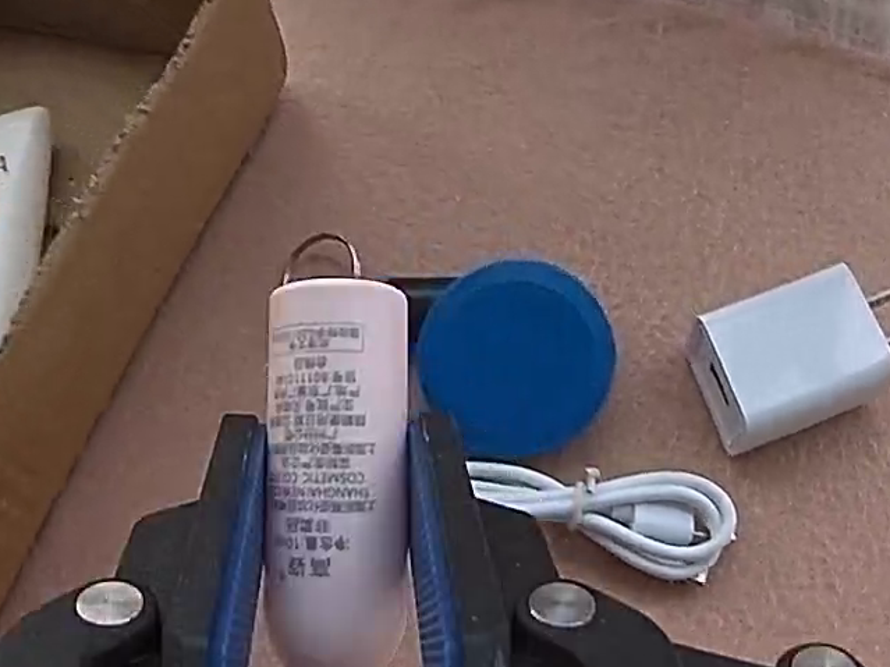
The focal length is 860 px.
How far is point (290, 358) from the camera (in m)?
0.116
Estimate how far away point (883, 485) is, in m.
0.185
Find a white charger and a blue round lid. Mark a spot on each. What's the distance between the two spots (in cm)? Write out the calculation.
White charger: pixel (783, 359), depth: about 18.9 cm
Blue round lid: pixel (520, 347), depth: about 20.4 cm
Difference across the image: about 6.5 cm
Depth difference = 20.4 - 18.9 = 1.5 cm
Total distance = sqrt(difference across the image^2 + depth difference^2) = sqrt(6.5^2 + 1.5^2) = 6.7 cm
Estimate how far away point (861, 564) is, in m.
0.176
